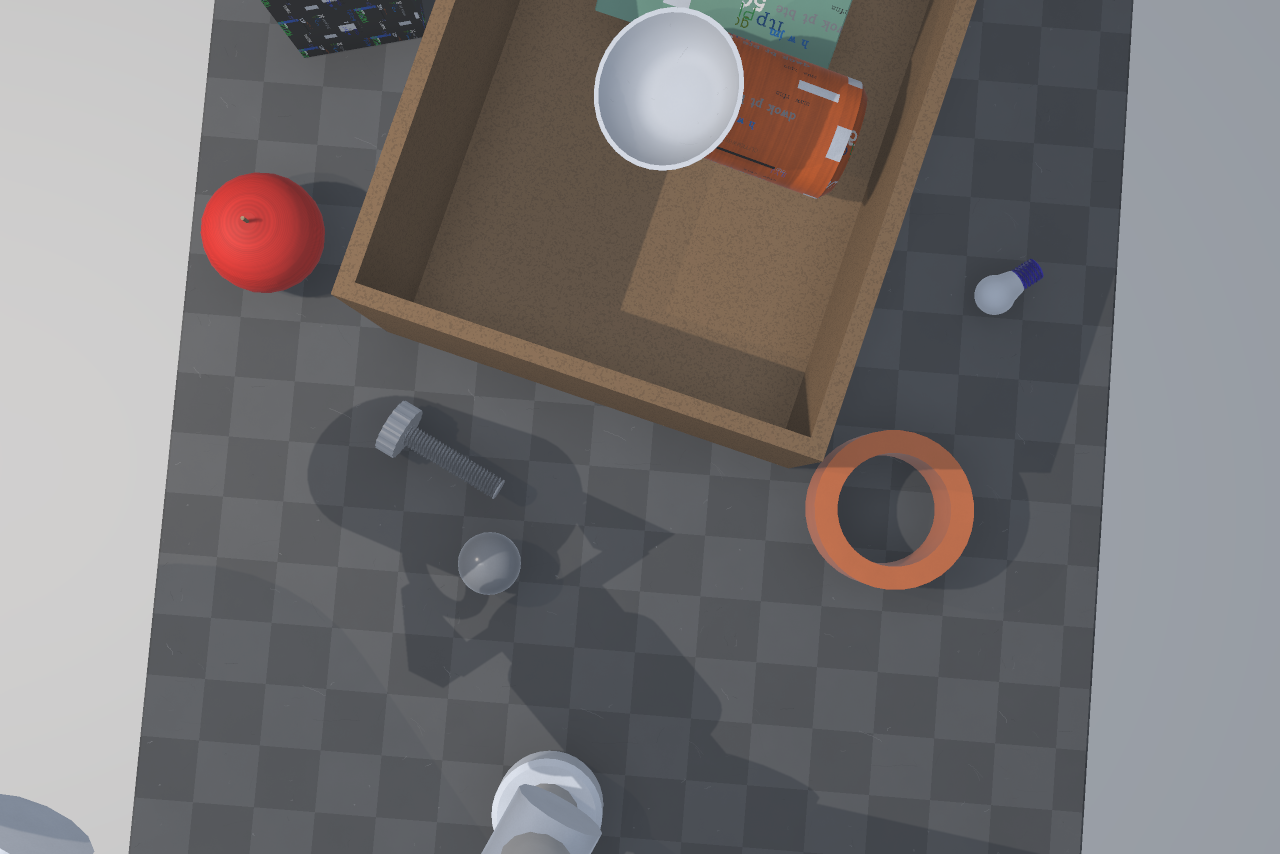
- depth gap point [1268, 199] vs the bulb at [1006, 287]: 0.786 m
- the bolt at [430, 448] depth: 0.883 m
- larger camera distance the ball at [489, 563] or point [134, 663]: Point [134, 663]
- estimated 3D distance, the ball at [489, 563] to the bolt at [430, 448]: 0.090 m
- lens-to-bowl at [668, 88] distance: 0.796 m
